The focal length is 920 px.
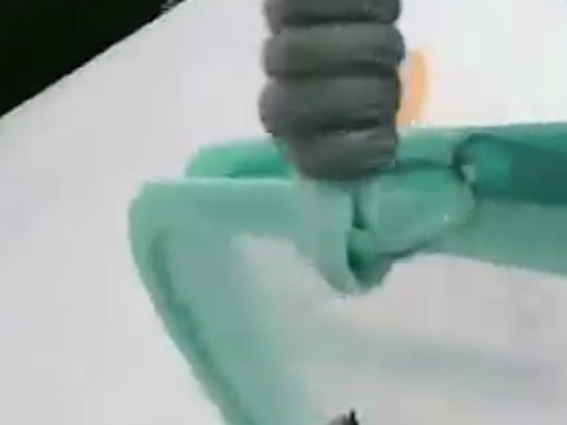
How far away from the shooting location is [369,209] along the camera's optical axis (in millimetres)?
137

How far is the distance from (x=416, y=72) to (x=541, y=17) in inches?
3.04

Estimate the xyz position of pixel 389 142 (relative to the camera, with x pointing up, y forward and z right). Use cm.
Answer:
(1.0, 13.4, 1.5)

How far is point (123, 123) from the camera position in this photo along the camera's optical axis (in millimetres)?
521

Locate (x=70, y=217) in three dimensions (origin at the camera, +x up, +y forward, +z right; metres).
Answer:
(-0.003, 0.482, -0.105)

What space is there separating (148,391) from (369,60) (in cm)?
29.3

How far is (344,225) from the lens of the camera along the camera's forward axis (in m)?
0.139

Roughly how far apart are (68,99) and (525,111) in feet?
0.842

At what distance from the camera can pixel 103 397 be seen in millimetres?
401

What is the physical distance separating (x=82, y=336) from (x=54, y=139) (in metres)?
0.140

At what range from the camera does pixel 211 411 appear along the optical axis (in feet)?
1.248

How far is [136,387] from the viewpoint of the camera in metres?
0.400

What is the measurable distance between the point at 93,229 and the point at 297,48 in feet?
1.169

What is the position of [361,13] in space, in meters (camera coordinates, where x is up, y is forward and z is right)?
(0.027, 0.127, 0.011)

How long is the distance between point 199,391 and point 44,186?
0.167m

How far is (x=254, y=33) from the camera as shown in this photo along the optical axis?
0.548m

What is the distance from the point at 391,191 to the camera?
5.35 inches

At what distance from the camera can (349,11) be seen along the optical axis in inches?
4.99
